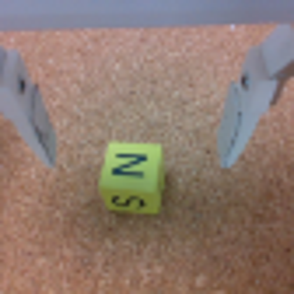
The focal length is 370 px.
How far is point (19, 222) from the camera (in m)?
0.248
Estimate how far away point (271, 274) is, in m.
0.217
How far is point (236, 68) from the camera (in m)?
0.318
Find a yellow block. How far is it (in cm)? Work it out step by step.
Location: (131, 176)
Endpoints: (131, 145), (131, 211)
Size in pixels = 211 − 145 = 66 px
True size ≈ 4.2 cm
Depth = focal length × true size ÷ size in pixels = 370 × 4.2 ÷ 66 = 23.5 cm
